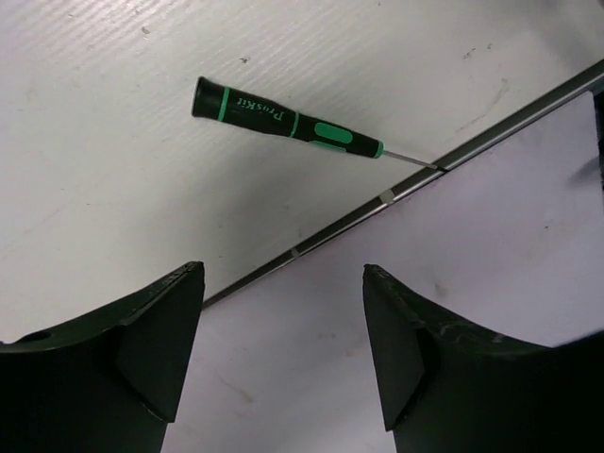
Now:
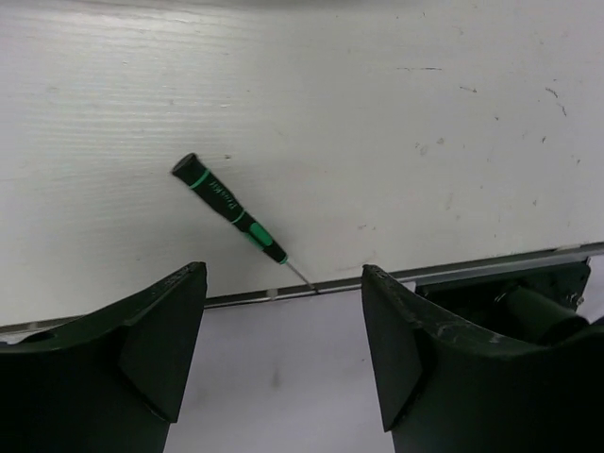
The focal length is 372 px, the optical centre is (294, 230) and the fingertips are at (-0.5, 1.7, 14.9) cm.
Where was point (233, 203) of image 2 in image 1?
[278, 112]
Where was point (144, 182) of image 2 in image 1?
[177, 141]
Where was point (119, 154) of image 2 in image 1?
[132, 127]
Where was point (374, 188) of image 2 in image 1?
out of view
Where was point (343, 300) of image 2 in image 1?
[482, 166]
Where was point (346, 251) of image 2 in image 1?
[463, 99]
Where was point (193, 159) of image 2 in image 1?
[203, 85]
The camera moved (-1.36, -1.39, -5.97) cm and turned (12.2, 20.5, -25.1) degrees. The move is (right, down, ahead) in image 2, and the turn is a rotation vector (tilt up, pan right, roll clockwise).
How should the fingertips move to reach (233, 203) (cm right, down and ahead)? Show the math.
Match in image 1: (278, 112)
Lens distortion: small
Corrected for the turn = (278, 112) rotated by (-12.2, -20.5, 25.1) degrees = (182, 164)
Parallax in x = 182 - 233 = -51 px
Pixels from centre = 182 - 294 = -112 px
Depth = (focal length × move right - pixels from centre × move ahead) / parallax = (372 × (-1.36) - (-112) × (-5.97)) / (-51) = (-505.92 - 668.64) / (-51) = -1174.56 / (-51) = 23.0 cm
Right of the camera = (x - centre x) × depth / focal length = (233 - 294) × 23.0 / 372 = -3.8 cm
Down from the camera = (y - centre y) × depth / focal length = (203 - 230) × 23.0 / 372 = -1.7 cm
From the fingertips = (right, down, depth) - fingertips = (-3.8, -1.7, 23.0) - (-0.5, 1.7, 14.9) = (-3.3, -3.4, 8.1) cm
Between the fingers? no
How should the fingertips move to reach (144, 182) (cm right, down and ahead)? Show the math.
Match in image 1: (177, 141)
Lens distortion: small
Corrected for the turn = (177, 141) rotated by (-12.2, -20.5, 25.1) degrees = (61, 134)
Parallax in x = 61 - 144 = -83 px
Pixels from centre = 61 - 294 = -233 px
Depth = (focal length × move right - pixels from centre × move ahead) / parallax = (372 × (-1.36) - (-233) × (-5.97)) / (-83) = (-505.92 - 1391.01) / (-83) = -1896.93 / (-83) = 22.9 cm
Right of the camera = (x - centre x) × depth / focal length = (144 - 294) × 22.9 / 372 = -9.2 cm
Down from the camera = (y - centre y) × depth / focal length = (182 - 230) × 22.9 / 372 = -3.0 cm
From the fingertips = (right, down, depth) - fingertips = (-9.2, -3.0, 22.9) - (-0.5, 1.7, 14.9) = (-8.7, -4.7, 8.0) cm
Between the fingers? no
